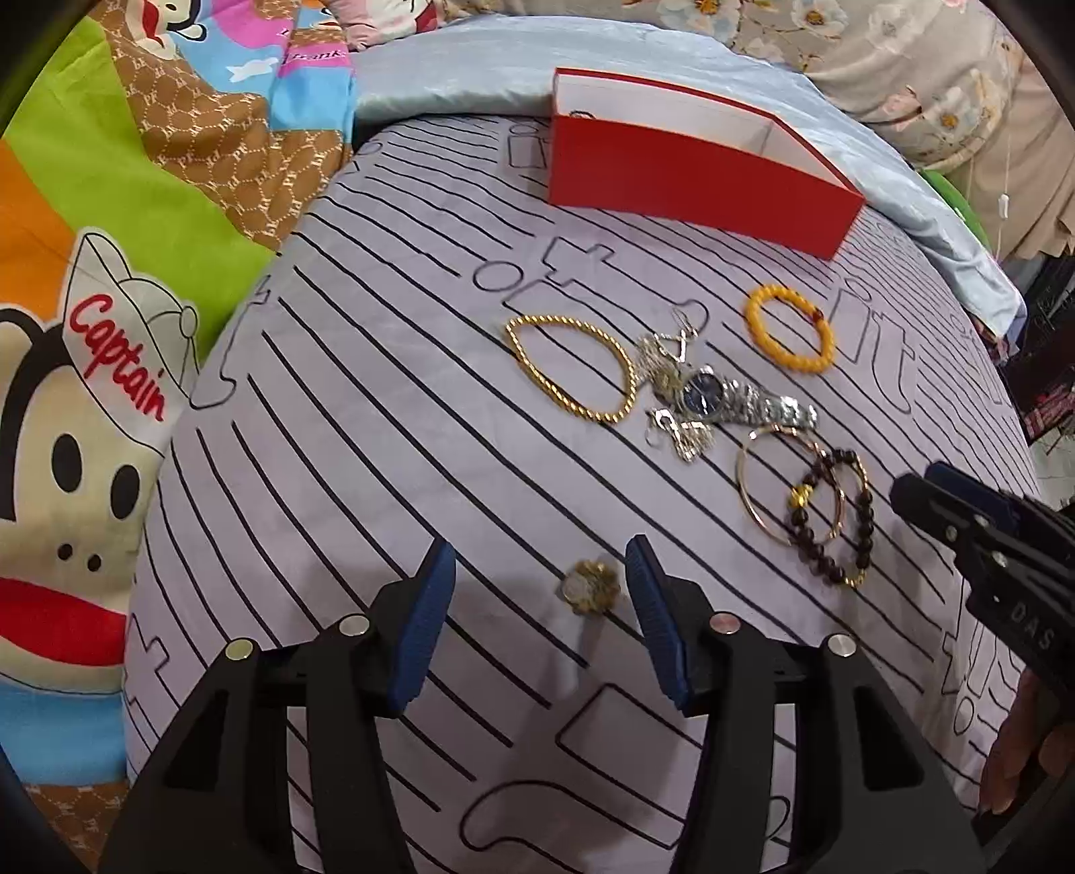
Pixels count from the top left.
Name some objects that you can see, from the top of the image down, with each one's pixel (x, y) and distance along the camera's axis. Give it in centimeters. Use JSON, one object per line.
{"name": "red box", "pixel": [621, 142], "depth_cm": 19.5}
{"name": "yellow beaded bracelet", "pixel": [752, 314], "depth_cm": 19.6}
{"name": "gold beaded bracelet", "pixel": [553, 391], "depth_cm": 16.7}
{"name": "dark beaded bracelet", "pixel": [811, 552], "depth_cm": 13.9}

